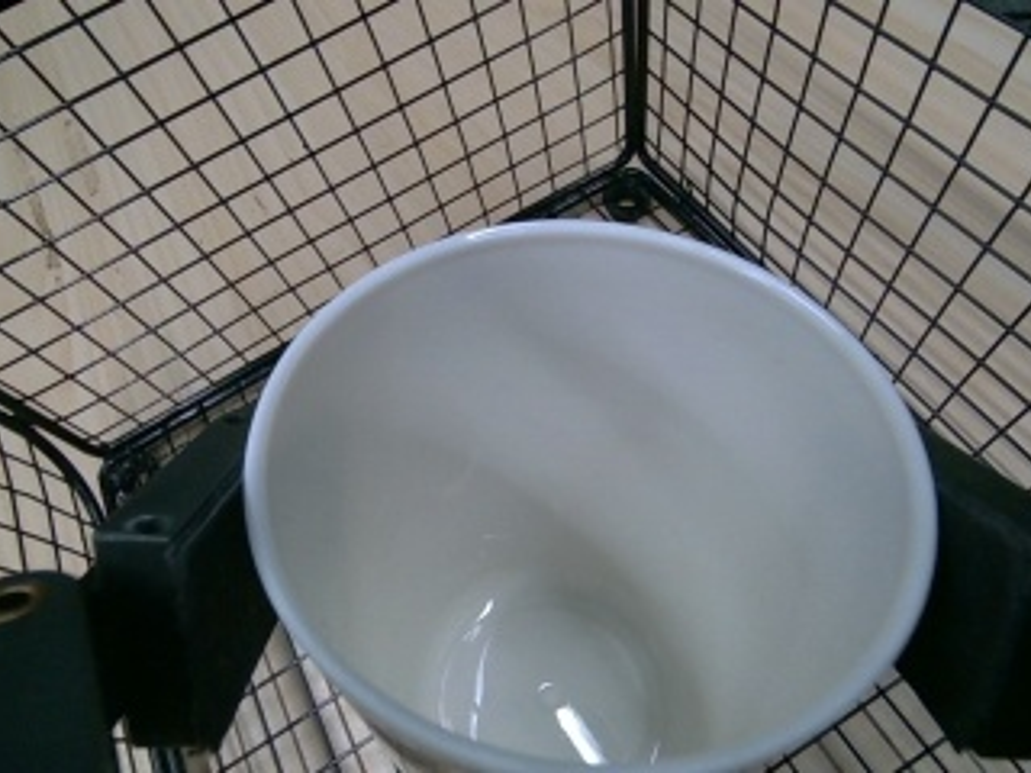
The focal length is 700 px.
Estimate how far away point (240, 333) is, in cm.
24.1
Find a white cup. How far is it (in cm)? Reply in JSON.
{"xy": [587, 475], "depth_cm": 10.5}
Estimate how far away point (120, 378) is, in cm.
24.1
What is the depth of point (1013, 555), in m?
0.061
